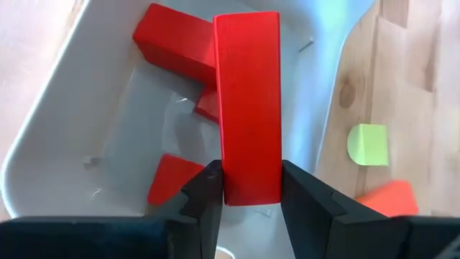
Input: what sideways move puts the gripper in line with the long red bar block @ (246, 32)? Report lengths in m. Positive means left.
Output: 0.004
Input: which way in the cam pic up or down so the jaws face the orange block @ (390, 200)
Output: down
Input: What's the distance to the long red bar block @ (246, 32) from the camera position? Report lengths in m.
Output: 0.087
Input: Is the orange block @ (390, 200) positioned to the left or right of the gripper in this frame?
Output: right
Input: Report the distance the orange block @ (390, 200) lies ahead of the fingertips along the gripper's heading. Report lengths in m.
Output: 0.074
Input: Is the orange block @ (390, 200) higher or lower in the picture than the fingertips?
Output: lower
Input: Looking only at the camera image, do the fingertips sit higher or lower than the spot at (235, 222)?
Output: higher
